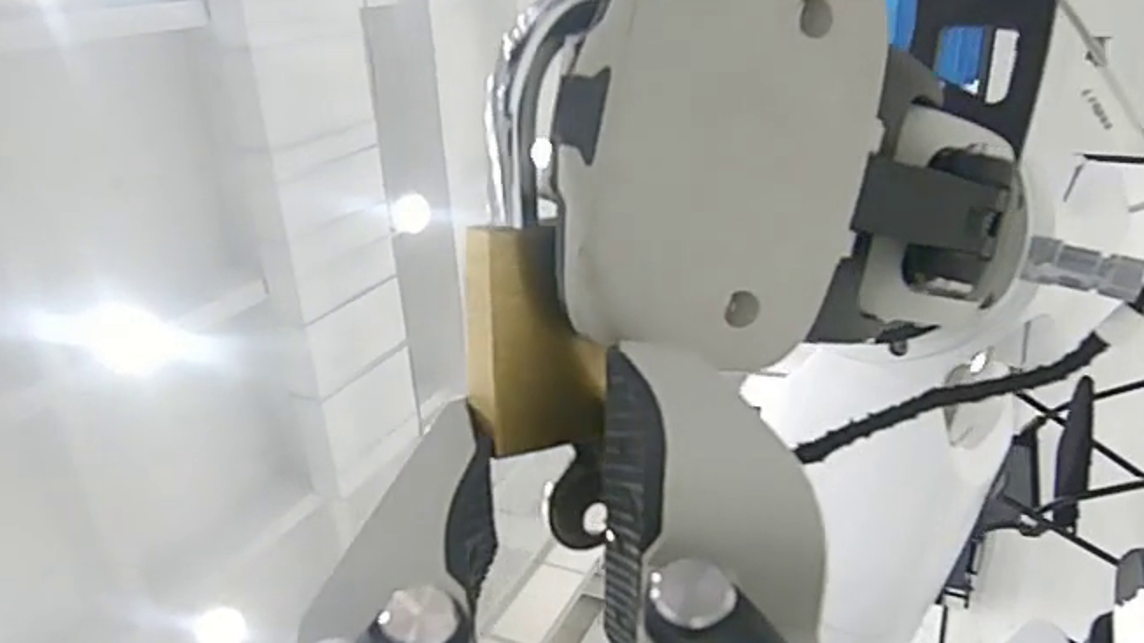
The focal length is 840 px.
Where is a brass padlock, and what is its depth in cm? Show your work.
Pixel: (533, 375)
Endpoints: (531, 226), (539, 448)
Size in the image = √((539 − 531)² + (448 − 226)²) = 222 px
Real size ≈ 3.2 cm
Distance = focal length × real size / size in the image = 840 × 3.2 / 222 = 12.1 cm
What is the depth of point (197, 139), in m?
3.432
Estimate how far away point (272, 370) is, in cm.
397.8
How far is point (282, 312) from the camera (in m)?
3.876
